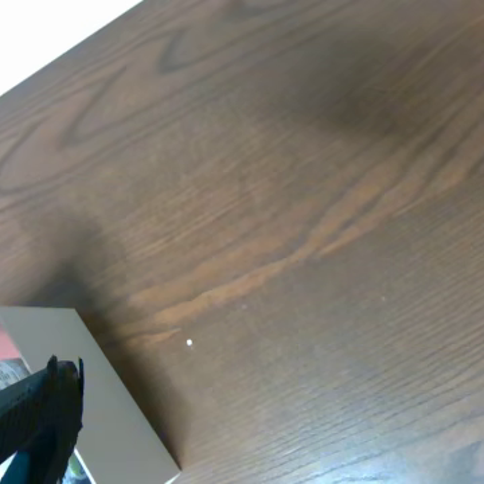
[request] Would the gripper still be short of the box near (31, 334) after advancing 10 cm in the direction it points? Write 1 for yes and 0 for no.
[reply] 1
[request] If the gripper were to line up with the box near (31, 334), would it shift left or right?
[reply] The answer is left.
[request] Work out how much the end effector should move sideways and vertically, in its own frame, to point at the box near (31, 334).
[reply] You'd move 21.8 cm left and 14.7 cm down.
